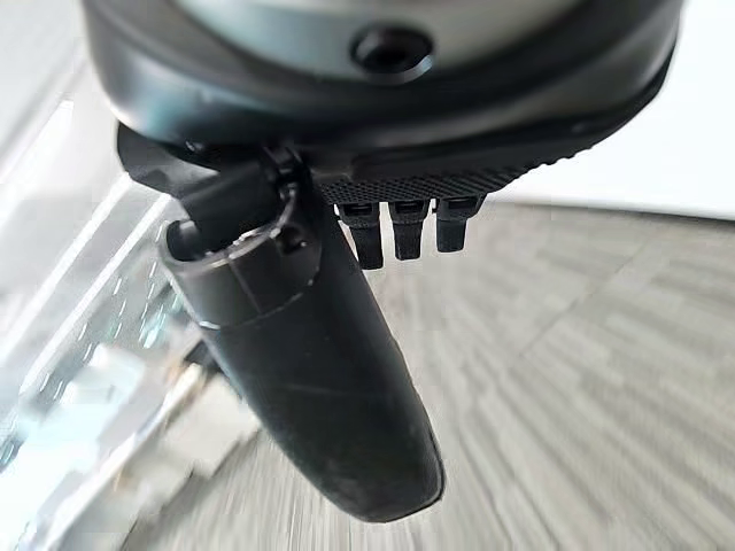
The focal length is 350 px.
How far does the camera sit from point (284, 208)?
0.200ft

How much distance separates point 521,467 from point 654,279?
613 mm

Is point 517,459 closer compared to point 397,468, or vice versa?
point 397,468

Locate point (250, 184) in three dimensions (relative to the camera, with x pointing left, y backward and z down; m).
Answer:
(0.019, -0.058, -0.017)

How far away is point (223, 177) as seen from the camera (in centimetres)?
5.8

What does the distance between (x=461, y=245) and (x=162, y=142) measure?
118mm

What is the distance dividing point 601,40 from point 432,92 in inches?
0.88

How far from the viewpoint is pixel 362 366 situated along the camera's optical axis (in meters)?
0.08

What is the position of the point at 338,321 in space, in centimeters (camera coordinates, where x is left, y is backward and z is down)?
(0.6, -7.1, 0.7)

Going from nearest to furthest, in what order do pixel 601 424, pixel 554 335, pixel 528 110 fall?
pixel 528 110
pixel 601 424
pixel 554 335

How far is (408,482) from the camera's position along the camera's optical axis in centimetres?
9.3

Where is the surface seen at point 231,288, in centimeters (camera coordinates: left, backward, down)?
(2.4, -6.1, 0.0)

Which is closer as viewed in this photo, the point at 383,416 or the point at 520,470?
the point at 383,416

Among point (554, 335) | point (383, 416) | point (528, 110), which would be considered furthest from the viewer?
point (554, 335)

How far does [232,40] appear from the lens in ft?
0.14

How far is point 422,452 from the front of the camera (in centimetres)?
9.3

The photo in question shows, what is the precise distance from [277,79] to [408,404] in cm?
7.4

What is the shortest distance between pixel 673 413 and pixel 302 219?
0.96m

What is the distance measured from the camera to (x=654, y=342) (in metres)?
0.83

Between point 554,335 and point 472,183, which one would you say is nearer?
point 472,183

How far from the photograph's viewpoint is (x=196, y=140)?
55 millimetres

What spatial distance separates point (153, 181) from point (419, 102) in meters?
0.04

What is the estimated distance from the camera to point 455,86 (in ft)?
0.16
